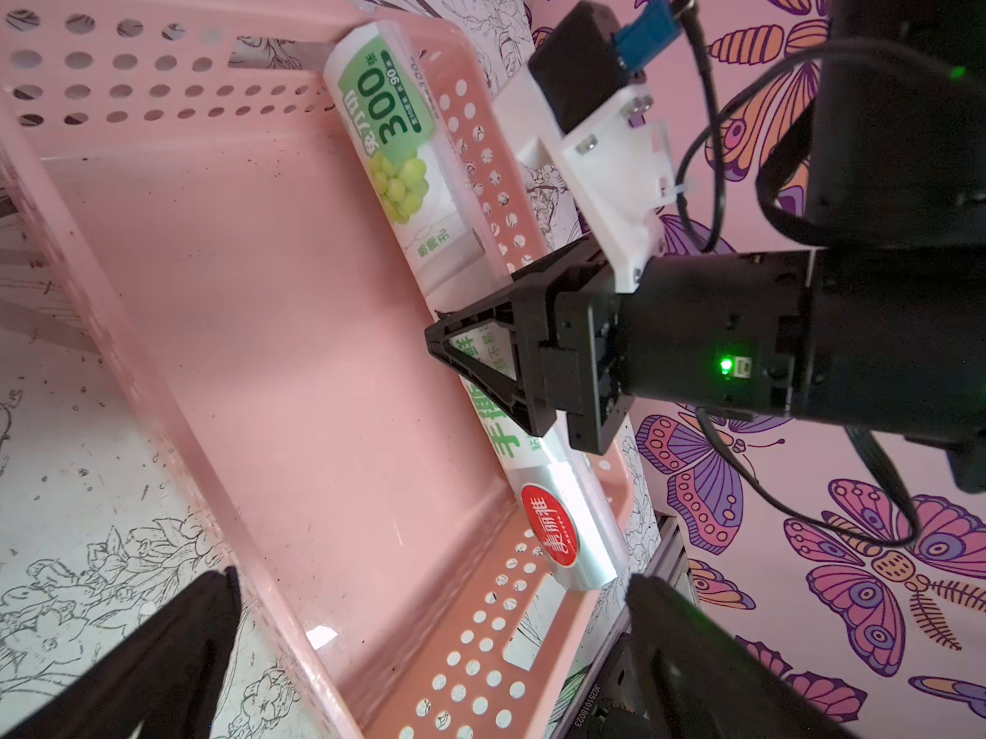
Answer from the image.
The Euclidean distance from the gripper fingertips to the shallow pink perforated plastic basket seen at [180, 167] is 22.0 centimeters.
